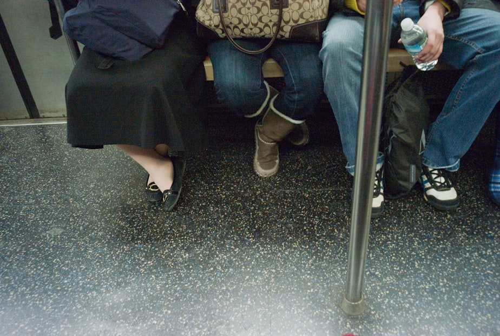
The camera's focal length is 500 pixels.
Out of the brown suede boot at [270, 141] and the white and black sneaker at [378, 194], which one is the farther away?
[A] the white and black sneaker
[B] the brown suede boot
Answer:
[B] the brown suede boot
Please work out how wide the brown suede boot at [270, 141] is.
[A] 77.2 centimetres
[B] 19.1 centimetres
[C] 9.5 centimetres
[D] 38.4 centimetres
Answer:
[C] 9.5 centimetres
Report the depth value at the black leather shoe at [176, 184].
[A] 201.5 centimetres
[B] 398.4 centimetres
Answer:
[A] 201.5 centimetres
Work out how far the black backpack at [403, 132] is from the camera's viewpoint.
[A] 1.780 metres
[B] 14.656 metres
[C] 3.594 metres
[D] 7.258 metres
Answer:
[A] 1.780 metres
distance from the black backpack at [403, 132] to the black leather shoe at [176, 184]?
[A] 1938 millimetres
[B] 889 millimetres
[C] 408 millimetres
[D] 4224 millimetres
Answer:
[B] 889 millimetres
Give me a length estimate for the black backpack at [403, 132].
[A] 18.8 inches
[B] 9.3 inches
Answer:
[A] 18.8 inches
